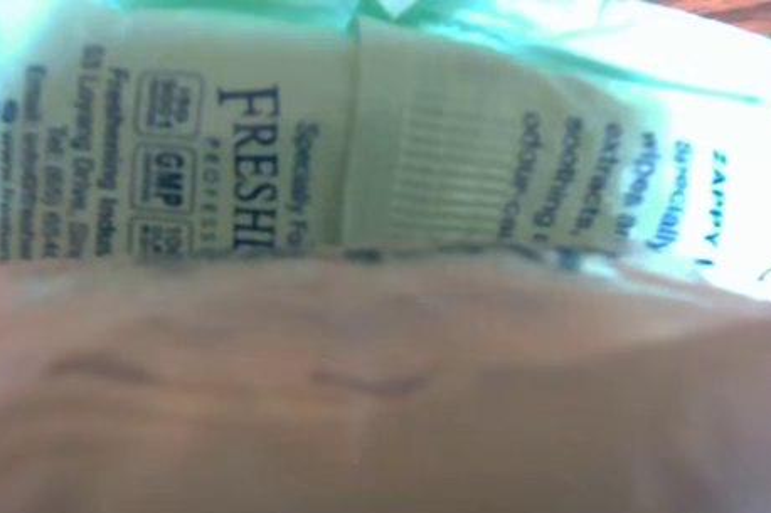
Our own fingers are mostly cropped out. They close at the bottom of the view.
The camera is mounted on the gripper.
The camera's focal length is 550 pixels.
Going 2 centimeters along the direction the fingers point: short of the packet near <194, 126> still?
yes
In the wrist camera image, does the gripper need to move up or down to point straight at the packet near <194, 126>?
up
State the lateral offset of the packet near <194, 126> with respect to the gripper tips. [centimeters] Digits only. Positive means right.
-2.9
